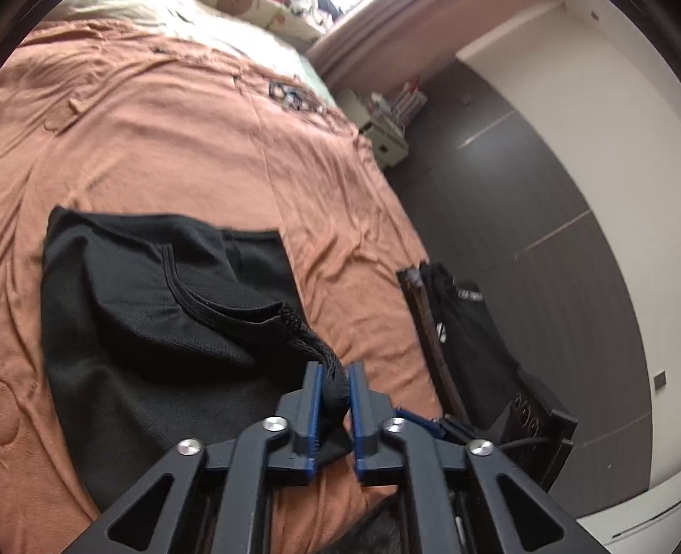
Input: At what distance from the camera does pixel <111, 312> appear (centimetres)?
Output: 15.9 cm
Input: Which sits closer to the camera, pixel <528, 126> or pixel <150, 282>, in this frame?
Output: pixel <150, 282>
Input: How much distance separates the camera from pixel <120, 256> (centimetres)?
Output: 19.8 cm
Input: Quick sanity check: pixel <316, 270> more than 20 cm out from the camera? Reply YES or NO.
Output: YES
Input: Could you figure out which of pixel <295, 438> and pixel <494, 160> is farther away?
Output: pixel <494, 160>
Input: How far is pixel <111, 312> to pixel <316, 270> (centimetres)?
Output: 27.9 cm
